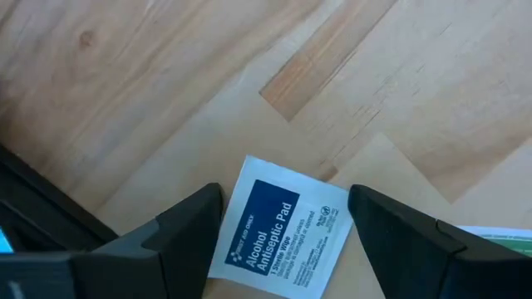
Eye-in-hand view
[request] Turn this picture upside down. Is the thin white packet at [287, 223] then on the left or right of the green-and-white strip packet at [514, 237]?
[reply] right
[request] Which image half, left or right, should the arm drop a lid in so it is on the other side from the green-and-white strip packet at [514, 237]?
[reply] left
